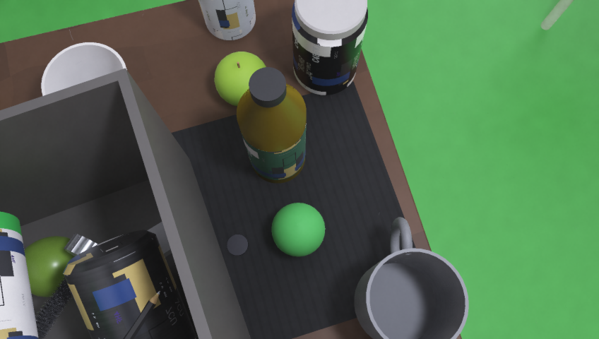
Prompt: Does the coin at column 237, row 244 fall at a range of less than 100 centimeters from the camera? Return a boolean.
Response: true

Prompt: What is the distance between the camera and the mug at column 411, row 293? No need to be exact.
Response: approximately 53 centimeters

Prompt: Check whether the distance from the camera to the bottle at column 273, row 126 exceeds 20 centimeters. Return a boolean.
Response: true

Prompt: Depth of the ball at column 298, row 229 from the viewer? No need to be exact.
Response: approximately 50 centimeters

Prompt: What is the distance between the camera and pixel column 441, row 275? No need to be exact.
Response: approximately 48 centimeters

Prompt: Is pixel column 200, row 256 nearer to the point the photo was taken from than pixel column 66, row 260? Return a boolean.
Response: true

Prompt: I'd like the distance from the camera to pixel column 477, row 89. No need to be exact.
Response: approximately 137 centimeters

